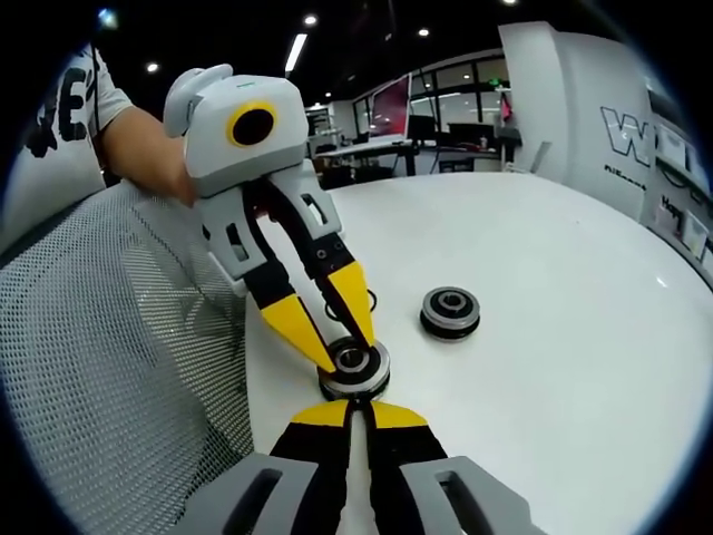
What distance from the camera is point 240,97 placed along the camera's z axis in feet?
0.242

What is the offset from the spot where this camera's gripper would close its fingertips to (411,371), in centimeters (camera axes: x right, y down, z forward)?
(2.8, -0.8, 0.9)

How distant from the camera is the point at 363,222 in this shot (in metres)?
0.353

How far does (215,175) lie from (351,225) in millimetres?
263

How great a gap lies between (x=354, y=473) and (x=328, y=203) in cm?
15.2

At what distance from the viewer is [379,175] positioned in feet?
7.601

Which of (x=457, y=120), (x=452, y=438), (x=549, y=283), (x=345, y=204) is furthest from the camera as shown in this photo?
(x=457, y=120)

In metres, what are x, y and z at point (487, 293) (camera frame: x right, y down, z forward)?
(0.113, 0.009, 0.185)

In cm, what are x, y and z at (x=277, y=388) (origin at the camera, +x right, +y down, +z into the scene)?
(-5.1, 6.6, 13.3)

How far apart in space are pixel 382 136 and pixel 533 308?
789mm

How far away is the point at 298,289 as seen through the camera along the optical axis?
8.76 inches

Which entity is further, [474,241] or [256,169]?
[474,241]

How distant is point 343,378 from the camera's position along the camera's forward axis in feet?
0.390

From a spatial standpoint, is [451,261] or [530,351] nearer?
[530,351]

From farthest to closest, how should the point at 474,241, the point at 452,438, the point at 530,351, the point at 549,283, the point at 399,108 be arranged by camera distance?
the point at 399,108
the point at 474,241
the point at 549,283
the point at 530,351
the point at 452,438

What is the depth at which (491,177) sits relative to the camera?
0.644 metres

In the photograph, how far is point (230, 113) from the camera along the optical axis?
7.5cm

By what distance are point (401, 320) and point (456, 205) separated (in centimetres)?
32.0

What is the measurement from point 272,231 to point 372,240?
0.189m

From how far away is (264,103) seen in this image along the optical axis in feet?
0.268

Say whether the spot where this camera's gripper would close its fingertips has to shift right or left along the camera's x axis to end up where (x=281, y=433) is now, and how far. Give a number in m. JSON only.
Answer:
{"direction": "left", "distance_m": 0.047}

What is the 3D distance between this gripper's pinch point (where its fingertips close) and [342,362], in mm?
22

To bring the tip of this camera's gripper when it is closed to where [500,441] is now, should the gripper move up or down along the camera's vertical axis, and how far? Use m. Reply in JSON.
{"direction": "down", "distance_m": 0.020}

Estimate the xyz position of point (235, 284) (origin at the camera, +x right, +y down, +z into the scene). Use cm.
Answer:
(-6.6, 0.0, 11.5)

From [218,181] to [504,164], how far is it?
2552 mm

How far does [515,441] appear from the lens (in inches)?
3.23

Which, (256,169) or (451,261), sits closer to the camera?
(256,169)
